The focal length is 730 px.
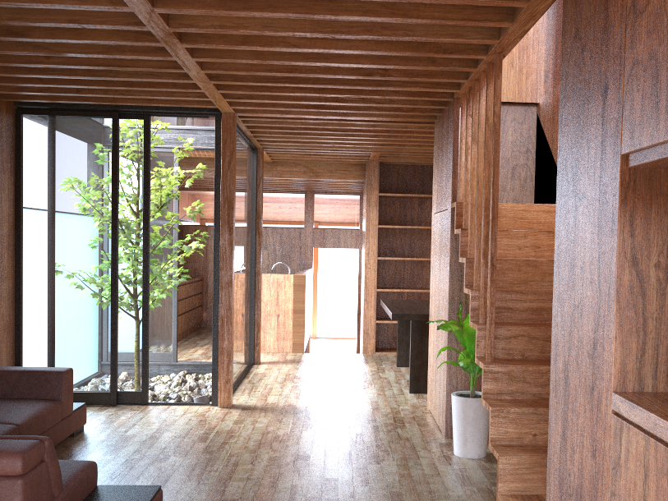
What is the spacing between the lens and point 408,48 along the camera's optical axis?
12.4 feet

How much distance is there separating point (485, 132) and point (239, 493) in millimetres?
2312

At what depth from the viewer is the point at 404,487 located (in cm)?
386

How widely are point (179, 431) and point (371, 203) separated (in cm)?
432

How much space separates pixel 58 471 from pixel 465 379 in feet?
9.19

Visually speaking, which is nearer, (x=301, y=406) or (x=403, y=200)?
(x=301, y=406)

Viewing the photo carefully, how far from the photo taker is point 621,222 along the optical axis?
6.31 feet

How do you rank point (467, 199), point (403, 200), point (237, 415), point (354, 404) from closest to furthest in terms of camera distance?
point (467, 199) → point (237, 415) → point (354, 404) → point (403, 200)

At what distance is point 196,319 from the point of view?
35.0ft

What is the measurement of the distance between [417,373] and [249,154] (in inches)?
108

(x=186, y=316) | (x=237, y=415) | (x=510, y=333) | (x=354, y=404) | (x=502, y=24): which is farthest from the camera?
(x=186, y=316)

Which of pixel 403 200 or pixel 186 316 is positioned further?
pixel 186 316

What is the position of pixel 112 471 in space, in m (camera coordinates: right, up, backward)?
(-1.24, -1.24, -4.13)

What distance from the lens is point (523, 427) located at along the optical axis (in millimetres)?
3443

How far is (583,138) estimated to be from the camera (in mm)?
2223

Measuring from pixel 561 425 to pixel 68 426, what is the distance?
11.2 feet

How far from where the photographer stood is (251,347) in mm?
7747

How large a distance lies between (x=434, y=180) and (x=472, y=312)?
76.1 inches

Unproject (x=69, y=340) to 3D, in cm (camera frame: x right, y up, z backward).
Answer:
(-205, -70, -577)

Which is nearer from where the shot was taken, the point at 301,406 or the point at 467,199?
the point at 467,199

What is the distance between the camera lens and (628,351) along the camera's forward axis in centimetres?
193

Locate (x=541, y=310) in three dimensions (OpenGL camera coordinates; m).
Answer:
(1.17, -0.34, -4.05)

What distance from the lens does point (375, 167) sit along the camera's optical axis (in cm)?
862
